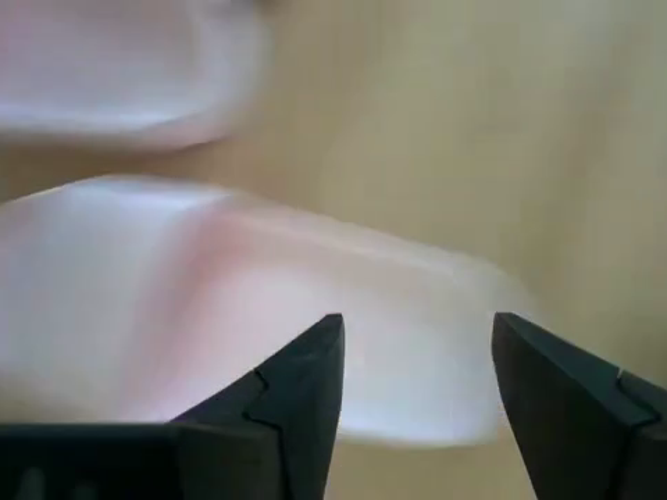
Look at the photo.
[INFO] the surface at column 242, row 332 camera range: 0.22m
[INFO] range to the surface at column 405, row 147: 0.22m
[INFO] the surface at column 125, row 210-the surface at column 646, row 328 closer to camera: the surface at column 646, row 328
[INFO] the surface at column 109, row 360 → the surface at column 125, row 210 length: 0.08m
[INFO] lens-to-surface at column 109, row 360 distance: 0.23m
[INFO] distance from the surface at column 464, row 409 to the surface at column 242, row 332: 0.11m
[INFO] Euclidean distance the surface at column 560, row 350 to the surface at column 646, row 328: 0.16m
[INFO] sensor-to-surface at column 560, row 350 distance: 0.08m
